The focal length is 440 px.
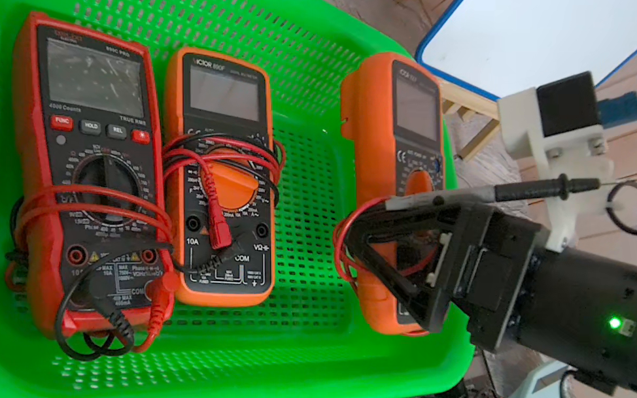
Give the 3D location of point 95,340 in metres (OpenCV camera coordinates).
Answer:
(-0.115, 0.069, 0.206)

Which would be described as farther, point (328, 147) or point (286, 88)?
point (328, 147)

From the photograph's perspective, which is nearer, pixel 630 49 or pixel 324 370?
pixel 324 370

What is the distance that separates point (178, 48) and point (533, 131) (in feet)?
0.75

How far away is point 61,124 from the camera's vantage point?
0.21 metres

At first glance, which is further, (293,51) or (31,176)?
(293,51)

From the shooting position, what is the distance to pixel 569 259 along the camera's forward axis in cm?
25.0

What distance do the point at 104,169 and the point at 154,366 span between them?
103 mm

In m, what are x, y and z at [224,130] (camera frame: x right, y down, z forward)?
(-0.068, -0.044, 0.302)

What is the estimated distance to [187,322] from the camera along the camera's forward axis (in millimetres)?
292

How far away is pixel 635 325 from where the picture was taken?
229mm

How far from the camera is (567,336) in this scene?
0.784ft

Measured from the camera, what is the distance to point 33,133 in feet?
0.66

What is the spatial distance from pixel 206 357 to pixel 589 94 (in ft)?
0.80

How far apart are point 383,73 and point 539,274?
14.6cm

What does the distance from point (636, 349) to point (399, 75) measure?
190mm

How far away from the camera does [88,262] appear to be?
20.0cm

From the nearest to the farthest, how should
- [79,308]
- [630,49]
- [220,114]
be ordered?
1. [79,308]
2. [220,114]
3. [630,49]

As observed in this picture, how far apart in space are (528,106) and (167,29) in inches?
8.91

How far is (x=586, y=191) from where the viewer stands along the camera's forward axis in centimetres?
24.8

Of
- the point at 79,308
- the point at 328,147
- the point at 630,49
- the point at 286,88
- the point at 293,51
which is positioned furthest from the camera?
the point at 630,49

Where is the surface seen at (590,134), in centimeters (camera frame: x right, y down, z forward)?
(13.0, -2.9, 25.2)

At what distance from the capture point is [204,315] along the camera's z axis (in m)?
0.30
